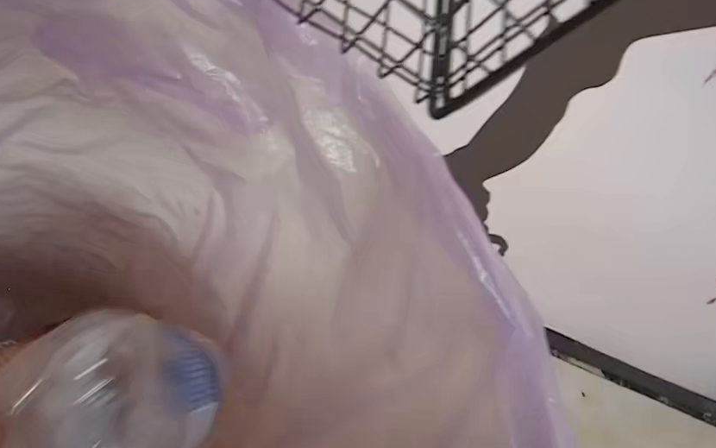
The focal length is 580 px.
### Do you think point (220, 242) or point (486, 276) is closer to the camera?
Point (486, 276).

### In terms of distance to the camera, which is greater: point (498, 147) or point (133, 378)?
Point (498, 147).

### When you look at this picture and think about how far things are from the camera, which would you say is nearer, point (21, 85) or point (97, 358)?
Point (21, 85).

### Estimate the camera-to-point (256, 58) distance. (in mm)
190 mm.

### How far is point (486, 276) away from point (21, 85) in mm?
169 mm.

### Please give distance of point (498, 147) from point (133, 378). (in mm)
354 mm.

